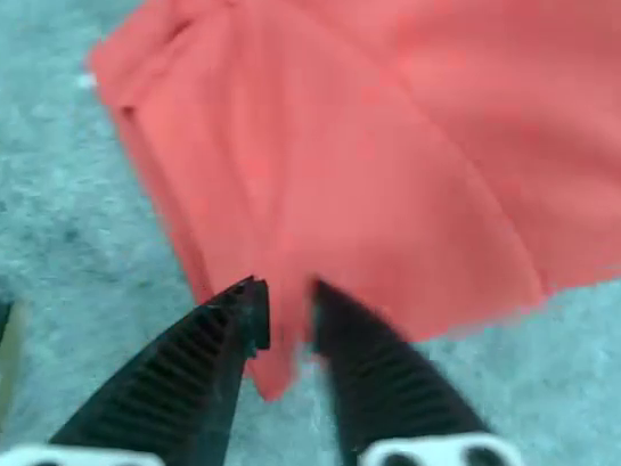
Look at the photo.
which nearer the red shirt located at (393, 153) vs the spot at (557, 399) = red shirt located at (393, 153)
camera distance the spot at (326, 125) minus the spot at (378, 401) (m) = 0.053
the spot at (40, 344) depth estimate (m) = 0.155
camera-to-spot at (191, 299) distance (m) = 0.162
the spot at (376, 424) distance to camera (m) = 0.087
depth reading for the spot at (140, 221) (m) = 0.147
